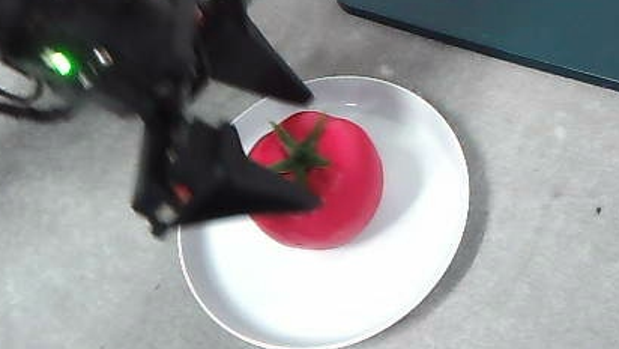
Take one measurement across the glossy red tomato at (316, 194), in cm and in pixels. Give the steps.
Physical size ≈ 7.7 cm
Edge pixels: (316, 112), (316, 247)
Apparent size = 247 - 112 = 135 px
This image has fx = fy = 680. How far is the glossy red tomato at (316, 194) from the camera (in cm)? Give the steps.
Distance from the camera = focal length × physical size / apparent size = 680 × 7.7 / 135 = 38.8 cm
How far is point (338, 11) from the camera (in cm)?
49.8
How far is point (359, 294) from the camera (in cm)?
39.4
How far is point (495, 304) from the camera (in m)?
0.375
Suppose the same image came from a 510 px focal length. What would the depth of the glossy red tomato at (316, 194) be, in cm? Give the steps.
Distance from the camera = focal length × physical size / apparent size = 510 × 7.7 / 135 = 29.1 cm
